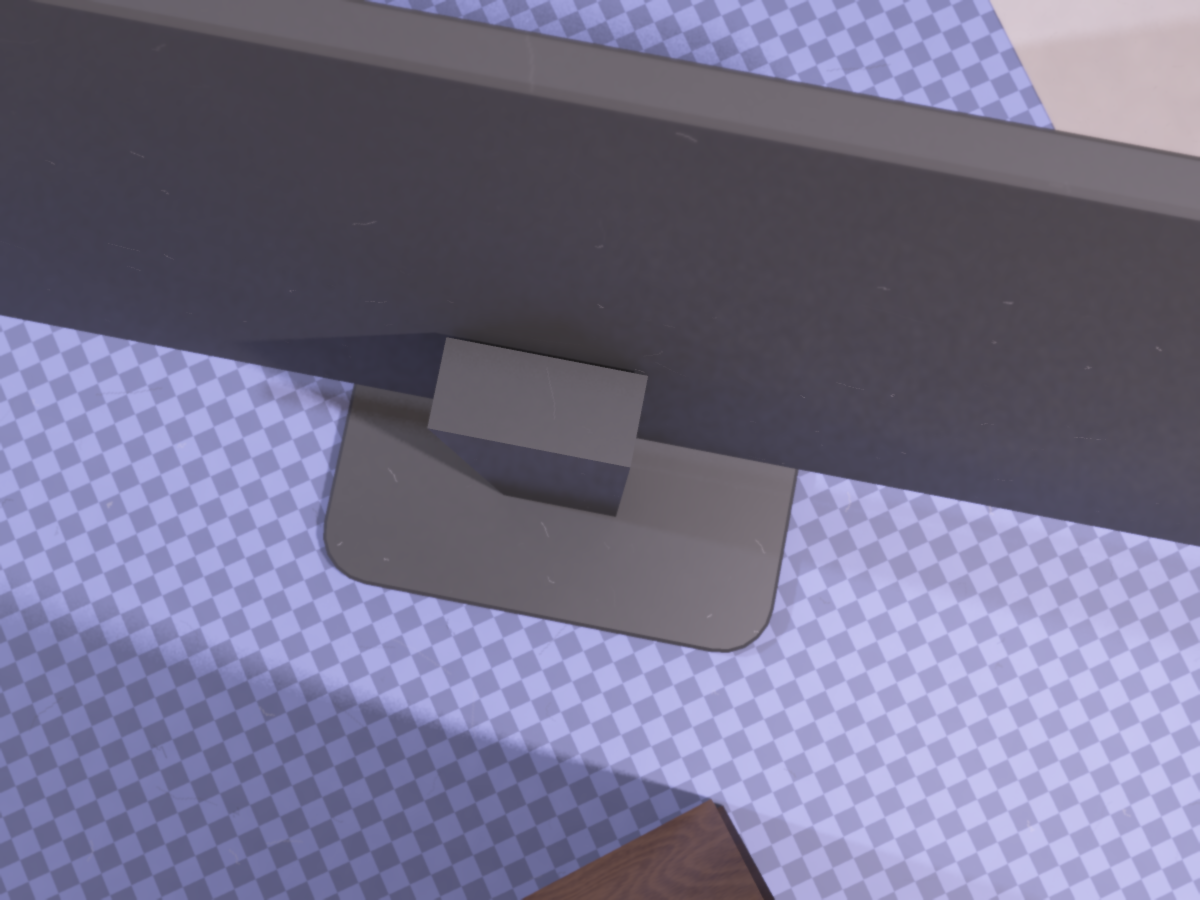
What's the camera's distance to the surface at (521, 219) in cm? Tell me briefly.
Answer: Roughly 21.2 centimetres from the viewpoint.
Distance of the monitor at pixel (601, 282) from the lens in cm? Tell me briefly.
Answer: Roughly 24.6 centimetres from the viewpoint.
How far is the surface at (921, 443) from me, looking through this camera in cm? Tell me briefly.
Answer: That's 36.8 centimetres.
Is the surface at (336, 495) nearer than 30 centimetres to the camera or not? Yes or no?
Answer: No.
